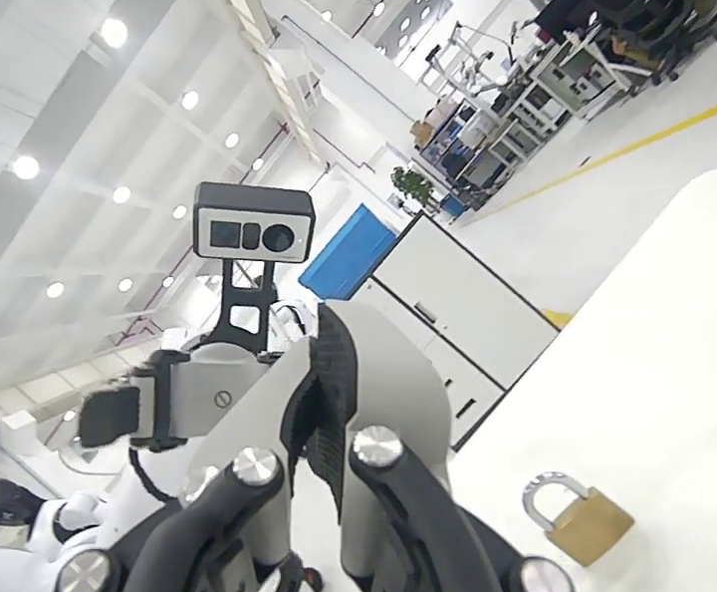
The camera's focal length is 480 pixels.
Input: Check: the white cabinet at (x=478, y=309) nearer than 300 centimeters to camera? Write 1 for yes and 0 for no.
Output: 1
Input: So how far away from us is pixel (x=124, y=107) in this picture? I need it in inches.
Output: roughly 167.0 inches
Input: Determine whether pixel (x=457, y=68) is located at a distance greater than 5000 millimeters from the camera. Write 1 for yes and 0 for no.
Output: 1
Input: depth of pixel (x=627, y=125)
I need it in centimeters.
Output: roughly 409.2 centimeters
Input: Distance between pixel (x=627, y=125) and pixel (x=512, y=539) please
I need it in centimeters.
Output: roughly 449.0 centimeters
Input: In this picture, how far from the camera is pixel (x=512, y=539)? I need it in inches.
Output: roughly 14.8 inches
